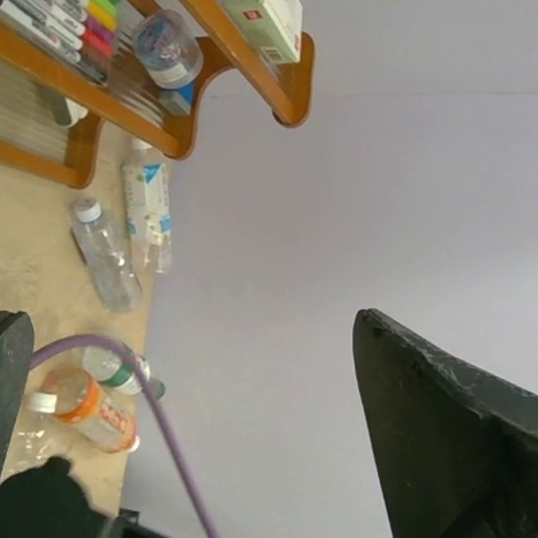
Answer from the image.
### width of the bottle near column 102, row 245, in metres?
0.063 m

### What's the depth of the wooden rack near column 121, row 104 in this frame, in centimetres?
56.7 cm

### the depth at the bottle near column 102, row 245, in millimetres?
782 mm

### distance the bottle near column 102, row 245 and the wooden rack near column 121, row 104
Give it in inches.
10.5 in

